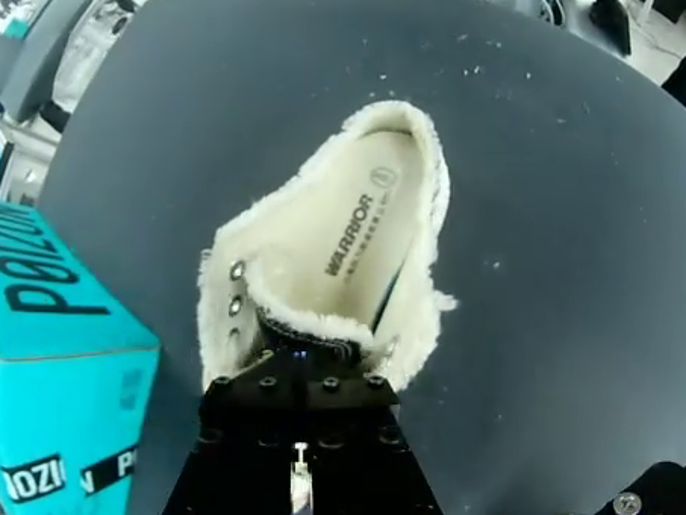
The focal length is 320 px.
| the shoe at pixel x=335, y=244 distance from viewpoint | 0.179 m |
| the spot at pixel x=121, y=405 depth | 0.205 m |
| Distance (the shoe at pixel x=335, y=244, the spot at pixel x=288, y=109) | 0.131 m |
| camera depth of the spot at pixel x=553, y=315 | 0.175 m |
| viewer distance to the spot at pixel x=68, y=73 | 1.599 m |
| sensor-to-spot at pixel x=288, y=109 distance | 0.236 m |
